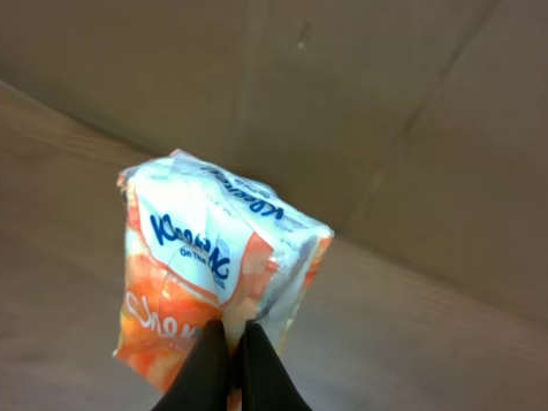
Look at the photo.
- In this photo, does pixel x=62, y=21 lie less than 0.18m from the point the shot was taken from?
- no
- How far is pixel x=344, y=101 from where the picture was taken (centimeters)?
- The depth is 29.9cm.
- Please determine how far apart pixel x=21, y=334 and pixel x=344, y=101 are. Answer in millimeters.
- They're about 371mm apart.
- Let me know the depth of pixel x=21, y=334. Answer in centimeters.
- 34.3cm or so.
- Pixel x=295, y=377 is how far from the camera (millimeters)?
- About 366mm from the camera.
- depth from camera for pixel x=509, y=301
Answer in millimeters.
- Maybe 419mm.
